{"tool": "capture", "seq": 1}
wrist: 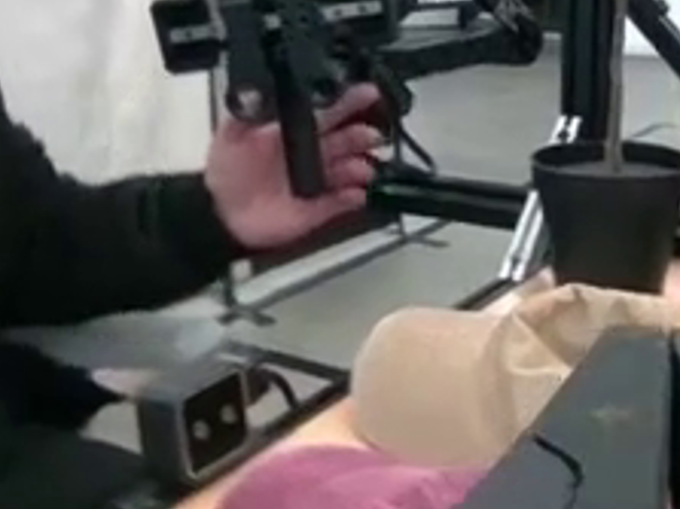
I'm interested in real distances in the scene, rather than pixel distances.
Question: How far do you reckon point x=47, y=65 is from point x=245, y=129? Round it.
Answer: approx 1.92 meters

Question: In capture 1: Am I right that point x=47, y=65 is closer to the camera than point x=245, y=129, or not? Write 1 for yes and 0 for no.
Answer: 0

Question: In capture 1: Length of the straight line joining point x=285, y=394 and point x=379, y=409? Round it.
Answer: Looks like 0.05 meters.

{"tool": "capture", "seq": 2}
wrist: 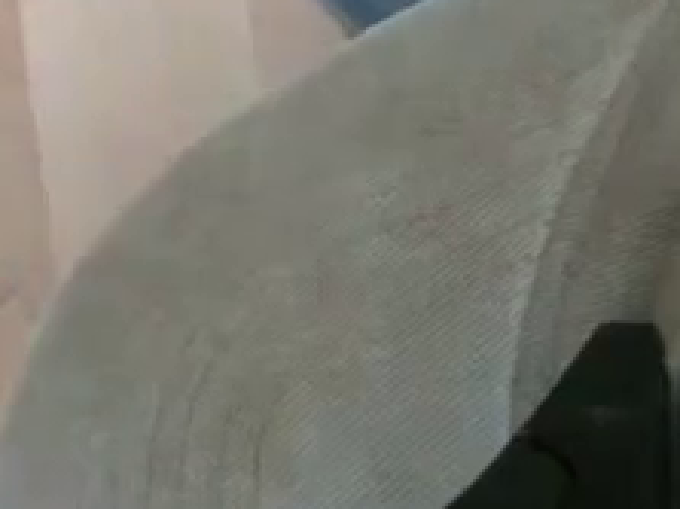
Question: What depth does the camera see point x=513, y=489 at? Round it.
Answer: Depth: 0.07 meters.

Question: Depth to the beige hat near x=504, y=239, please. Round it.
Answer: 0.12 meters, roughly.

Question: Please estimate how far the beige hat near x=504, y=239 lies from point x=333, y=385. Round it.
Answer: Roughly 0.03 meters in a straight line.

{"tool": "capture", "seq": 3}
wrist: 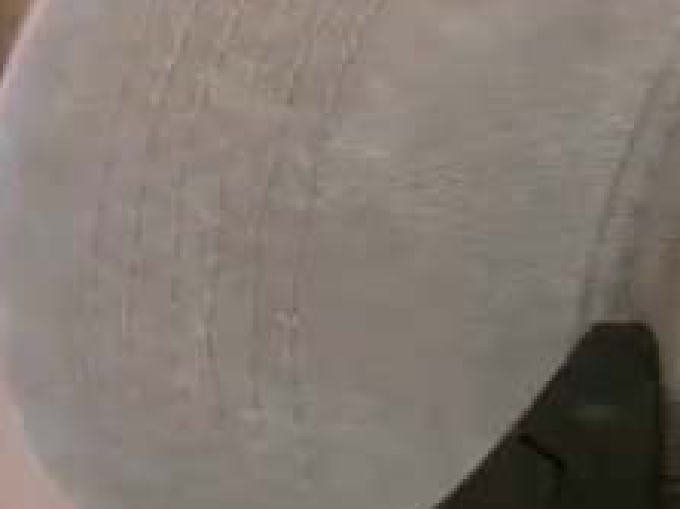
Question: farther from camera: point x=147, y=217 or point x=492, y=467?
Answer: Point x=147, y=217 is deeper.

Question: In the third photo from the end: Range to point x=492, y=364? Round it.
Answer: It's roughly 0.49 meters from the lens.

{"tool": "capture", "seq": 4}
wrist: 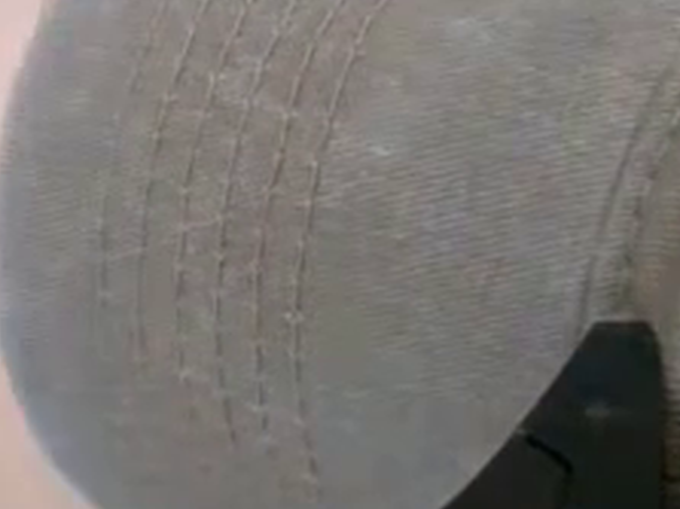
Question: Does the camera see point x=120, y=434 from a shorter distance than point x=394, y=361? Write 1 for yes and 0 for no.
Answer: 0

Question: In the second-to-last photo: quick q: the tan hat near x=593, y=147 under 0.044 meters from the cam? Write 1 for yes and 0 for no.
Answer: 0

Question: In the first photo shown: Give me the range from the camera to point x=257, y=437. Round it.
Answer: It's roughly 0.52 meters from the lens.

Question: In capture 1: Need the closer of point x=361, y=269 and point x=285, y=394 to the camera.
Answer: Point x=285, y=394 is nearer.

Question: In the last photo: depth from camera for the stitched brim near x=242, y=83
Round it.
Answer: That's 0.12 meters.

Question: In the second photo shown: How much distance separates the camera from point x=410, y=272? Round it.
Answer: I'd say 0.13 meters.

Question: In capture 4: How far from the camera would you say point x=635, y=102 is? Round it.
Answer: Looks like 0.10 meters.

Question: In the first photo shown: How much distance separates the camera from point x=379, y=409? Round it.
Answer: Maybe 0.53 meters.

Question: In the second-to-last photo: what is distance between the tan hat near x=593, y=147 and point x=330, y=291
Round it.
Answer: roughly 0.04 meters

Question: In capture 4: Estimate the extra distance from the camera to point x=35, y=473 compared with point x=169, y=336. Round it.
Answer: by 0.24 meters

